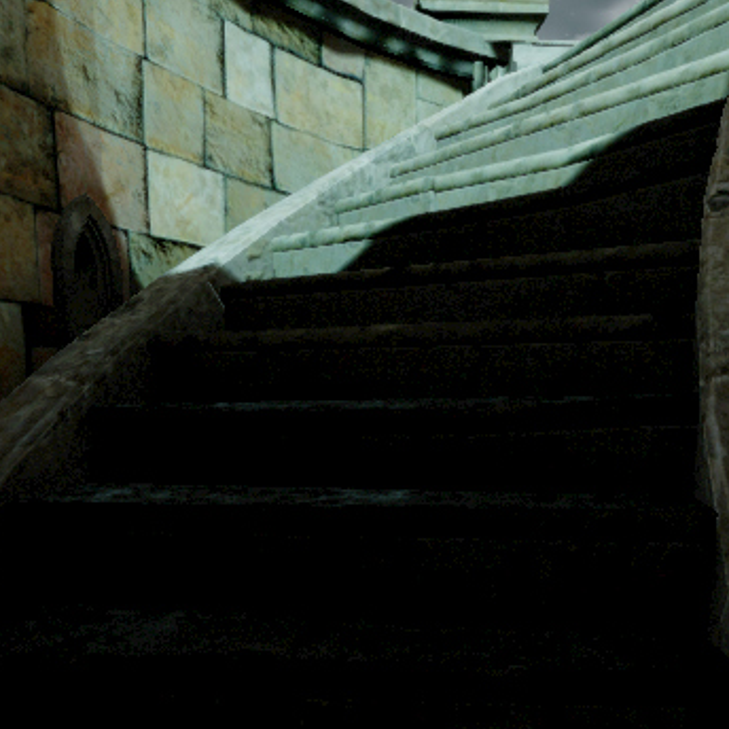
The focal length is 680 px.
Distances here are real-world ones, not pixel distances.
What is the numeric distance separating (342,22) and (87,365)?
304 cm

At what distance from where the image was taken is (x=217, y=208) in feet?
12.7

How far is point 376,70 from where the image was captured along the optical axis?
15.9 ft

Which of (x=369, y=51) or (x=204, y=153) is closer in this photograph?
(x=204, y=153)

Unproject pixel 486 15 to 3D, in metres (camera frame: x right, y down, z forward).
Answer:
(0.83, -2.31, 5.18)

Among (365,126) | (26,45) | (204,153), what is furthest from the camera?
(365,126)

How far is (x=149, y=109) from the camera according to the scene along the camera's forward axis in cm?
352

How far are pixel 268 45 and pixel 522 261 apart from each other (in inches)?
97.7

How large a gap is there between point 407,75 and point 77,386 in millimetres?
3501

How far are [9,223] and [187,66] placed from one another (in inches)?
56.7

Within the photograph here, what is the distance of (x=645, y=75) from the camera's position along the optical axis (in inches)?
135

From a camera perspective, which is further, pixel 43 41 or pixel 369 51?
pixel 369 51

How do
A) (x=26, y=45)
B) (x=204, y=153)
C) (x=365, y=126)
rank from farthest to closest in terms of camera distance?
(x=365, y=126) > (x=204, y=153) > (x=26, y=45)

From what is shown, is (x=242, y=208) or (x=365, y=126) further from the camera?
(x=365, y=126)

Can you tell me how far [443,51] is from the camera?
16.7ft

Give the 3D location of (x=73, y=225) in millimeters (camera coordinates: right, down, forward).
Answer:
(-1231, -549, 3009)

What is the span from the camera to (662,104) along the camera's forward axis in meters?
3.07

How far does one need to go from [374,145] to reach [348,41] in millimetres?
602

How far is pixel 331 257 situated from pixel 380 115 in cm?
187

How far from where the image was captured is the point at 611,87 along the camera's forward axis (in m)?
3.59

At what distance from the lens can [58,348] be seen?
292cm

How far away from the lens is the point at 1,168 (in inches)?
108

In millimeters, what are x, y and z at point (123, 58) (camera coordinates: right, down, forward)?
(-1106, -1352, 3415)
